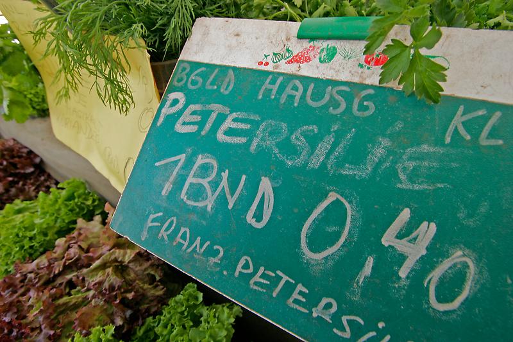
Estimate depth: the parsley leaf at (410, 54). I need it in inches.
9.8 inches.

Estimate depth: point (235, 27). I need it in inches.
12.7 inches.

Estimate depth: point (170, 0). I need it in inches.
13.7 inches.

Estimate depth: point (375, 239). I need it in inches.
9.8 inches.

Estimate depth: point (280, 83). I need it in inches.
11.8 inches.

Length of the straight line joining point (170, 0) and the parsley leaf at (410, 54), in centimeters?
20.9 centimeters.

